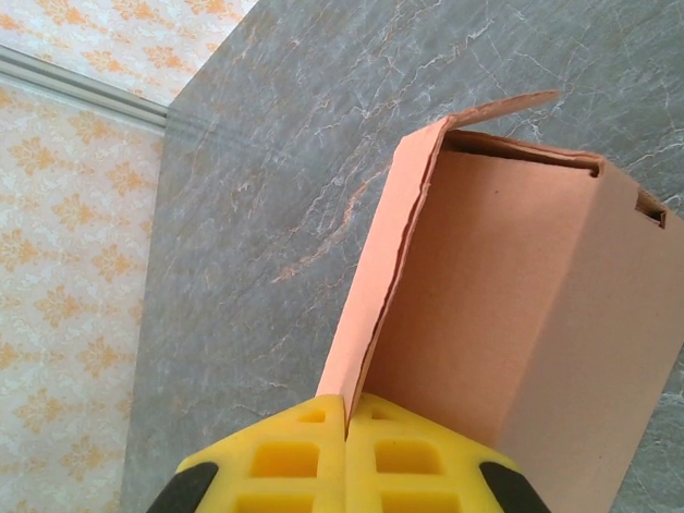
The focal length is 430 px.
> How far would I have to move to get from the paper box located at (517, 322) to the spot at (584, 143) in a straight line?
12.8 cm
> Identify whichever of the spot at (472, 43) and the paper box located at (517, 322) lies farther from the camera.
the spot at (472, 43)
> How far away from the viewer does the spot at (565, 434) sit?
9.5 cm
> How far away from the viewer does the spot at (144, 241) sit?
70.4 cm
> In this picture, how far from the camera is the spot at (584, 143)?
17.1 cm
